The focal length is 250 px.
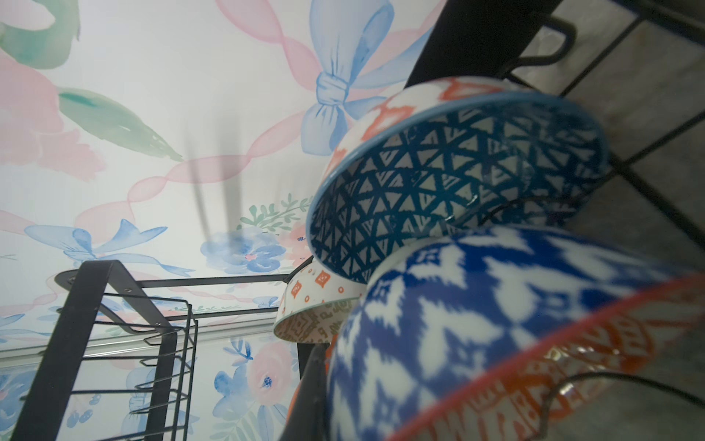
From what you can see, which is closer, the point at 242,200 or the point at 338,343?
the point at 338,343

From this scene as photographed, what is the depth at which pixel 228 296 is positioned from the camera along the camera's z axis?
1.826 ft

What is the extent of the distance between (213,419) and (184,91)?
2.357ft

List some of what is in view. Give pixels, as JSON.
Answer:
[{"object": "triangle bowl", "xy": [450, 183]}, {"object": "orange-red patterned bowl", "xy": [476, 324]}]

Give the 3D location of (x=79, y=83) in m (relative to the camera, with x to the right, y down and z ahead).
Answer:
(-0.191, -0.098, 0.185)

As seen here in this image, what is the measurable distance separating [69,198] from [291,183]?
240 mm

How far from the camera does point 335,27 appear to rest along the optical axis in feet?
0.60

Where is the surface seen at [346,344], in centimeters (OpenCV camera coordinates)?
(0.4, 3.2, 6.9)

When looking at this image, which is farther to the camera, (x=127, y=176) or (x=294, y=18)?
(x=127, y=176)

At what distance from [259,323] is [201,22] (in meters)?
0.71

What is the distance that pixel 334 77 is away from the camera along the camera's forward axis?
21.1 cm

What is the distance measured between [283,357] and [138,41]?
747 mm

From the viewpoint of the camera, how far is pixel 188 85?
0.20 metres

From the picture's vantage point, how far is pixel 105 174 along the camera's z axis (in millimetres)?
253

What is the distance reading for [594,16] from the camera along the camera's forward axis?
108 mm

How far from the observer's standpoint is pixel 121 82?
0.19m

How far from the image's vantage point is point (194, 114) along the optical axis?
21.8 centimetres

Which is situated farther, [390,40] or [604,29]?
[390,40]
